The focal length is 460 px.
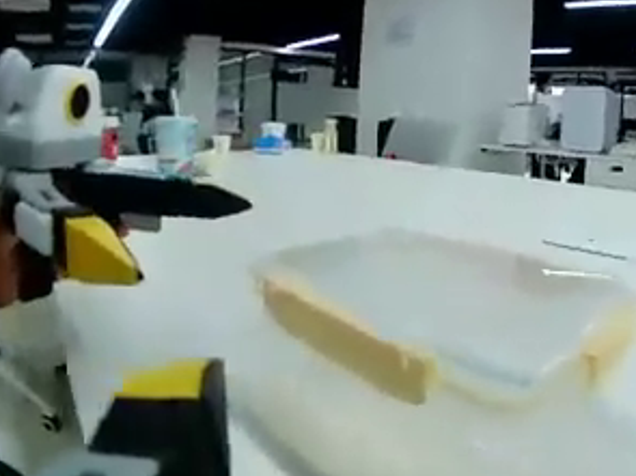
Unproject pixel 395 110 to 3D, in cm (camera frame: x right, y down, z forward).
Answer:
(59.4, -100.2, 345.0)

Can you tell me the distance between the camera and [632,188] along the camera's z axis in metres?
2.030

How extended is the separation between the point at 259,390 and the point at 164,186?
0.517ft

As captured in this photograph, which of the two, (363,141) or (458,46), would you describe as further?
(363,141)

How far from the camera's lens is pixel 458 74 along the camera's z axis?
2.942 meters

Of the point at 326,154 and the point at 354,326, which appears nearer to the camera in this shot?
the point at 354,326

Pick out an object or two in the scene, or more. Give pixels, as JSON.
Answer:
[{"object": "box", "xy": [447, 317]}]

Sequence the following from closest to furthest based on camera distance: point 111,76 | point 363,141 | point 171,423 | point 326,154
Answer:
point 171,423 < point 326,154 < point 363,141 < point 111,76

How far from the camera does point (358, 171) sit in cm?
135.1

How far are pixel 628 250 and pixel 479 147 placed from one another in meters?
2.711

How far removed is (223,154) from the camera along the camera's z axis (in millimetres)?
1693

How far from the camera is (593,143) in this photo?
2285 millimetres

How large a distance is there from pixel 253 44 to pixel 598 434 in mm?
6563

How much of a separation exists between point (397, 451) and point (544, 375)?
10.6cm

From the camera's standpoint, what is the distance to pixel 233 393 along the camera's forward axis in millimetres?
278

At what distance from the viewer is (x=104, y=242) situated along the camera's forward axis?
19.4 centimetres

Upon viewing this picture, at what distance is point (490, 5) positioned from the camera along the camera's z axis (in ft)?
9.937

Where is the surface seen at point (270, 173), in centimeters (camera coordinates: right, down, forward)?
(-14.0, -18.0, 130.4)
